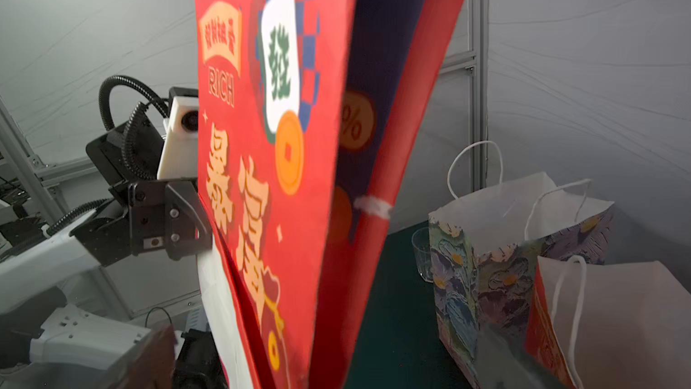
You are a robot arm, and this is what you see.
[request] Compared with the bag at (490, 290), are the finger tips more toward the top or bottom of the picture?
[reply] bottom
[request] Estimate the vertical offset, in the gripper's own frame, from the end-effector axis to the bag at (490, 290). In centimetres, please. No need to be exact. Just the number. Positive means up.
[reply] -23
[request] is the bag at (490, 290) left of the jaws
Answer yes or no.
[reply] no
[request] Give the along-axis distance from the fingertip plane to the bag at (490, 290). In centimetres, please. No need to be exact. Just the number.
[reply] 23
